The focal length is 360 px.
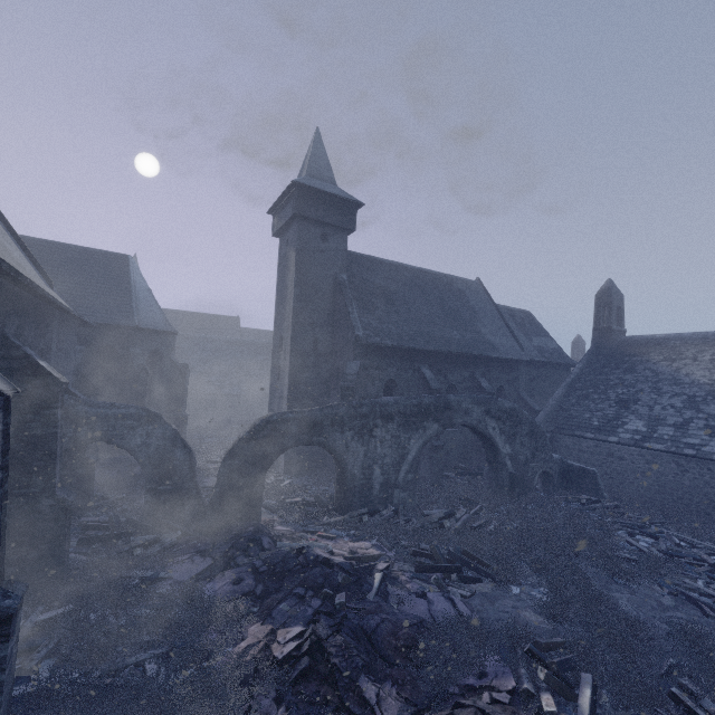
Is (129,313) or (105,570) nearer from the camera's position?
(105,570)

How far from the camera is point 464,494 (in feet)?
53.0

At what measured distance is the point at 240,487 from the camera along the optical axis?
11.6m

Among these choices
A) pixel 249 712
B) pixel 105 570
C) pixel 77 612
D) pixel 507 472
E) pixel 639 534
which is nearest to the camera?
pixel 249 712

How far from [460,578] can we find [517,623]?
1674 mm

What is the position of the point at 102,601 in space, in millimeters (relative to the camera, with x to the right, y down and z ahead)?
(-5517, 5276, 7727)

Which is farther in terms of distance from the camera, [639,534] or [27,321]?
[639,534]

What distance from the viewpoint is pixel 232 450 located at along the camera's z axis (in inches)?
453

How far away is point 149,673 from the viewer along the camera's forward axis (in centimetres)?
625

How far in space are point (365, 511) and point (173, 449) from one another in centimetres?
699

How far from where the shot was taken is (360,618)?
750 centimetres

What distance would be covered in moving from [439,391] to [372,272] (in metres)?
8.57

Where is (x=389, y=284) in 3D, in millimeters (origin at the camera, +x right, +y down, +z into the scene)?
(1982, -4554, 22250)

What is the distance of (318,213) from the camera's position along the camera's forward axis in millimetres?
19547

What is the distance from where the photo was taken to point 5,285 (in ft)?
25.6

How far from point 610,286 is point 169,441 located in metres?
28.2

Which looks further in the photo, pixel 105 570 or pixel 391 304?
pixel 391 304

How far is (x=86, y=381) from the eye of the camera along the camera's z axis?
1730 cm

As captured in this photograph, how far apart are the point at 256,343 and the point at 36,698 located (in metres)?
39.6

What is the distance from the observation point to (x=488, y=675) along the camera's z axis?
6.20 m

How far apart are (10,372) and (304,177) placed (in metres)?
16.5

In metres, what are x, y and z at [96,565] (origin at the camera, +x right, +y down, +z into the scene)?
(-6.53, 5.22, 8.95)

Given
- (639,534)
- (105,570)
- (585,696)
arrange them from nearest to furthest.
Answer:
(585,696)
(105,570)
(639,534)
